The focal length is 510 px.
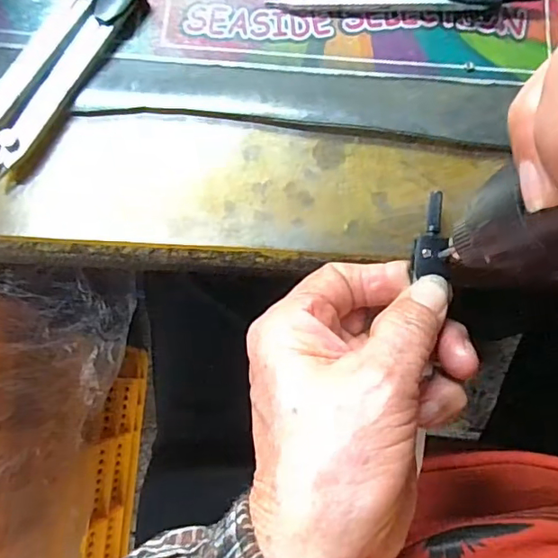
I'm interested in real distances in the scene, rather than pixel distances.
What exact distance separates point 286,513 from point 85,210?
0.465ft

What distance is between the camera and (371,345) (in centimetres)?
17.0

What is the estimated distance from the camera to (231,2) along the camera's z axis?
0.231 meters

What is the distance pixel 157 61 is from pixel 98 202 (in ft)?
0.214

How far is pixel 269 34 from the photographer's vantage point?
0.747 ft

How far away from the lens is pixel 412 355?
0.545 ft

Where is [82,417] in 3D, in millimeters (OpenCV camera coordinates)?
(-217, 153, 568)

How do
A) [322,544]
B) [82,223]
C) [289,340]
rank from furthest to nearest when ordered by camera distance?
1. [82,223]
2. [289,340]
3. [322,544]

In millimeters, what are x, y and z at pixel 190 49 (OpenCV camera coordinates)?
(-37, -97, 225)

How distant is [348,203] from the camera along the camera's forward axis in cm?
21.4

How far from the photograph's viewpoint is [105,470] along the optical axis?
27.30 inches

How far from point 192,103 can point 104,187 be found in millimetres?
50

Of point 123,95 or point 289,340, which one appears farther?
point 123,95

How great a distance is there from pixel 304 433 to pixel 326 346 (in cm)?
3.3

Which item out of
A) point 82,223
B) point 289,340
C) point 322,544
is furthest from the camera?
point 82,223

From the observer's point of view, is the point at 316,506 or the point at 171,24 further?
the point at 171,24

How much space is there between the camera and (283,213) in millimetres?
214

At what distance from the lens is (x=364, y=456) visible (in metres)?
0.147

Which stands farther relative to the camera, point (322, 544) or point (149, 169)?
point (149, 169)

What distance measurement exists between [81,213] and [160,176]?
35mm

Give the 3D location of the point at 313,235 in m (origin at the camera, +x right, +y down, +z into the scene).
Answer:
(0.014, -0.018, 0.212)

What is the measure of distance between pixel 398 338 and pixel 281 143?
98 millimetres

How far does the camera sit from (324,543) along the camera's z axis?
0.140 meters
